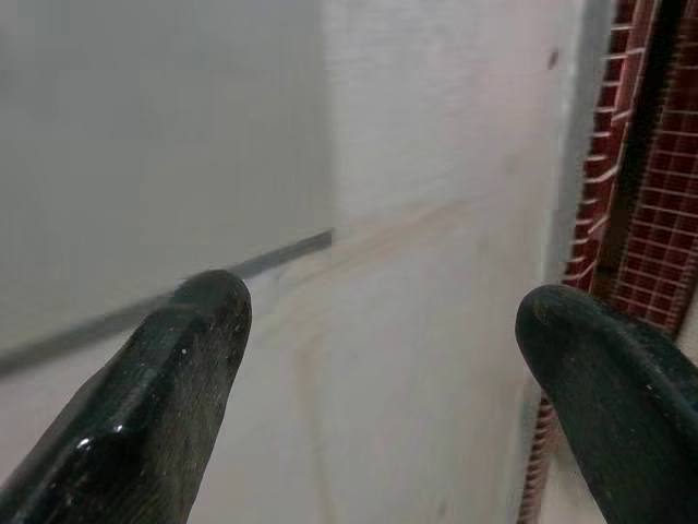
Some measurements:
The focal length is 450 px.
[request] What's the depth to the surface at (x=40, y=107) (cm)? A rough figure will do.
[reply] That's 14 cm.
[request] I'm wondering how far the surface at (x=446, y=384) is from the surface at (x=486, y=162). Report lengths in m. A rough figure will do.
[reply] Close to 0.19 m.
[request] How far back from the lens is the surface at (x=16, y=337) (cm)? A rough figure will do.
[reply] 16 cm or so.
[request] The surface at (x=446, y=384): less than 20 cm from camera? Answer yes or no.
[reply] no
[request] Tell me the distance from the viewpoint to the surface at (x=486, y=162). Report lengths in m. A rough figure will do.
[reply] Somewhere near 0.32 m.
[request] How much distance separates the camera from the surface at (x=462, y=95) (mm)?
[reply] 278 mm from the camera.
